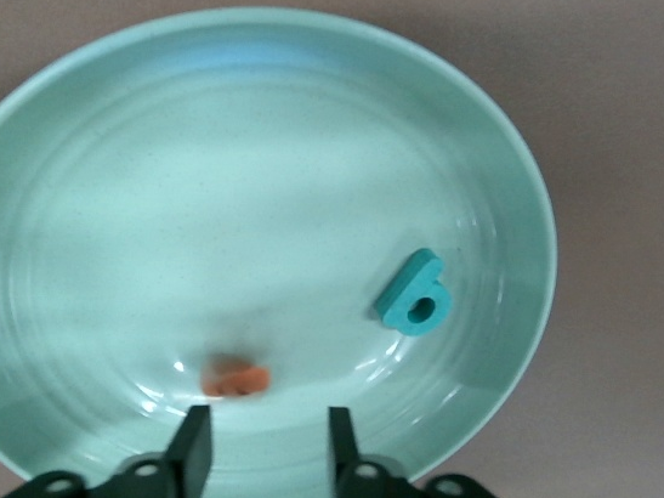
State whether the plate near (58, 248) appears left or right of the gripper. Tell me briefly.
From the hand's current position, the plate near (58, 248) is to the left.
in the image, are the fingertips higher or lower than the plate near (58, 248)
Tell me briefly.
In the image, the fingertips appear lower than the plate near (58, 248).
